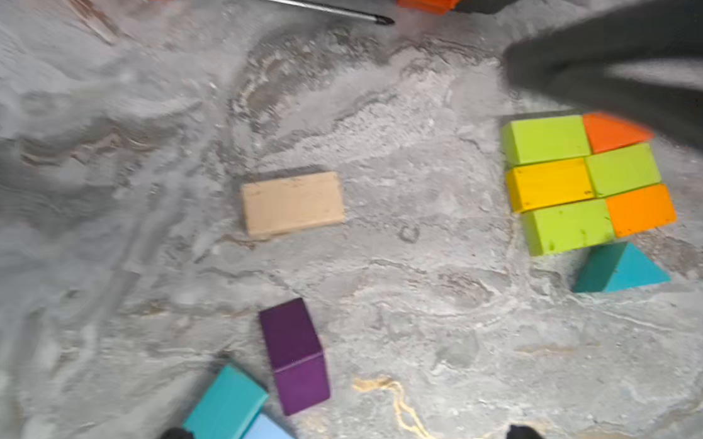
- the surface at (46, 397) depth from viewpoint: 0.226 meters
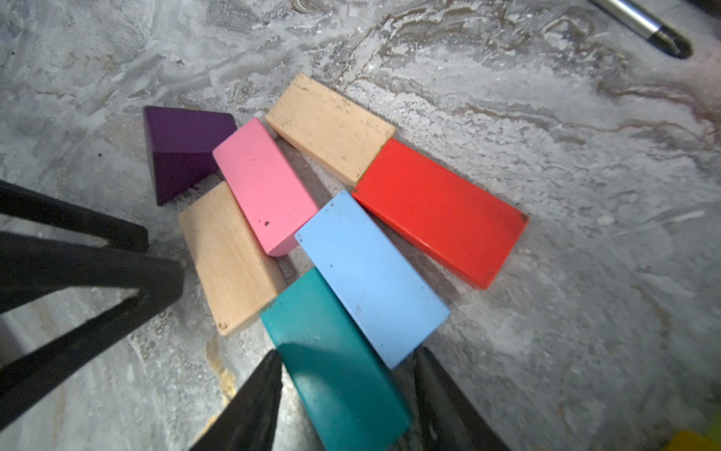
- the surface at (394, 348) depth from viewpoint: 0.085 meters
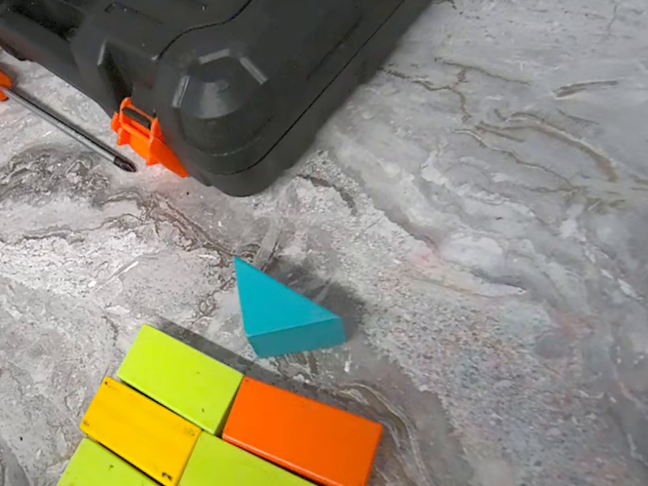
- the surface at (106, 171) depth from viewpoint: 0.337 meters
